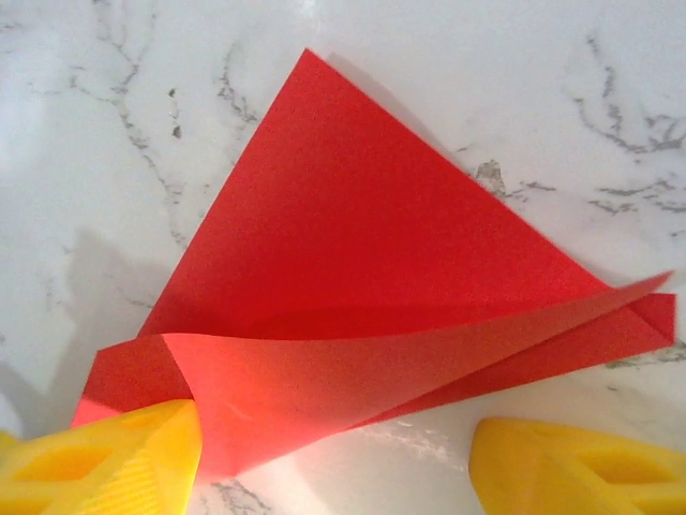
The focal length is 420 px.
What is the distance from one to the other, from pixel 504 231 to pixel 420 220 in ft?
0.052

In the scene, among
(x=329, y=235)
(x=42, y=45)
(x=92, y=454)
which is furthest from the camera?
(x=42, y=45)

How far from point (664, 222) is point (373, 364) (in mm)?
58

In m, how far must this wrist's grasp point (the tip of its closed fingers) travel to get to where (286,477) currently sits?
0.033

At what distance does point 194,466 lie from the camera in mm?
92

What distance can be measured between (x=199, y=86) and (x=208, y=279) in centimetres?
4.8

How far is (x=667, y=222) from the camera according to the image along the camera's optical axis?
7.1cm

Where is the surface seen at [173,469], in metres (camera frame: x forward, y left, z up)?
(0.081, 0.033, -0.040)

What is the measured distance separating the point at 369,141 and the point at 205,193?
4.7cm

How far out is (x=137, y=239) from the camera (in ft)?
0.398

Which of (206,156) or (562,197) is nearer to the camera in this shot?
(562,197)

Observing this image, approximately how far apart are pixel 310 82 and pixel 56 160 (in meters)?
0.092

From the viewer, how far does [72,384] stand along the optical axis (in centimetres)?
14.4

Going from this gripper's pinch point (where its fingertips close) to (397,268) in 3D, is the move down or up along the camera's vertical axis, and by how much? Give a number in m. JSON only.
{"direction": "up", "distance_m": 0.034}

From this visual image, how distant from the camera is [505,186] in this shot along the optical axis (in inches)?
3.16

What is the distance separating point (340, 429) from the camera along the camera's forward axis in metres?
0.099

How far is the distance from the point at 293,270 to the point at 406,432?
0.045 metres

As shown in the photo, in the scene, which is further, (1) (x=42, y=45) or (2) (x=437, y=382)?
(1) (x=42, y=45)

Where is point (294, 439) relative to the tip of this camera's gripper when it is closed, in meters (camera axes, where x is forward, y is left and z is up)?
(0.009, 0.012, -0.007)

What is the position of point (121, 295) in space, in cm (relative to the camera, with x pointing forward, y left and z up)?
(12.7, 6.7, -1.0)

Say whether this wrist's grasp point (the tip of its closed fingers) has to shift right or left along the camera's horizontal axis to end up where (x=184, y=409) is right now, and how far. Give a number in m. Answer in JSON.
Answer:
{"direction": "left", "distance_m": 0.033}

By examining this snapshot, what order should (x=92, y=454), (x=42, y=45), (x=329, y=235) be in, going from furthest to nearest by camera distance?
(x=42, y=45), (x=329, y=235), (x=92, y=454)

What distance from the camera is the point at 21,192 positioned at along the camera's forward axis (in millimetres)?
140

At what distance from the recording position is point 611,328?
0.075 meters

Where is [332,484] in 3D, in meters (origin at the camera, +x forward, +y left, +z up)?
(0.107, 0.002, -0.057)

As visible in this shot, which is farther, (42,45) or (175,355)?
(42,45)

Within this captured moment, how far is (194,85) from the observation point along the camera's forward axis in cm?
10.6
